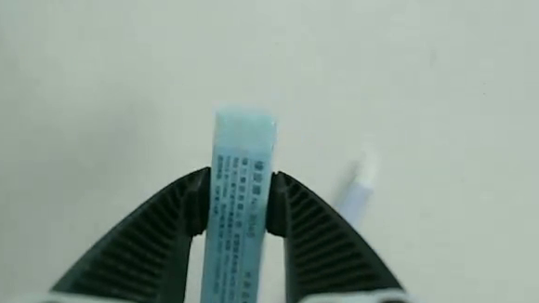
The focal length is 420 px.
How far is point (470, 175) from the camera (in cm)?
25.4
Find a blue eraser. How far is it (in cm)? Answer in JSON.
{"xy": [237, 237], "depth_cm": 13.5}
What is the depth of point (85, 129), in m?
0.241
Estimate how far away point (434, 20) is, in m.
0.261
